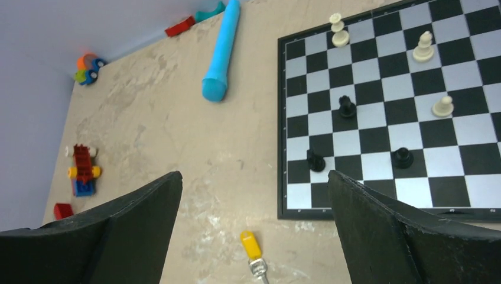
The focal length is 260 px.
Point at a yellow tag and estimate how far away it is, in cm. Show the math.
Location: (247, 238)
Endpoints: (244, 230), (256, 258)
Span in pixels = sqrt((256 - 244)^2 + (258 - 230)^2) = 30 px
Physical span: about 4.6 cm
Depth = focal length * physical span / span in pixels = 260 * 4.6 / 30 = 39.9 cm
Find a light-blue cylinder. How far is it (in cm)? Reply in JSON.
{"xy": [214, 82], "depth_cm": 48.0}
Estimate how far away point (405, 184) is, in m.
0.314
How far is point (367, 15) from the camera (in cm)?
40.1
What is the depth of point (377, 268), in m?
0.087
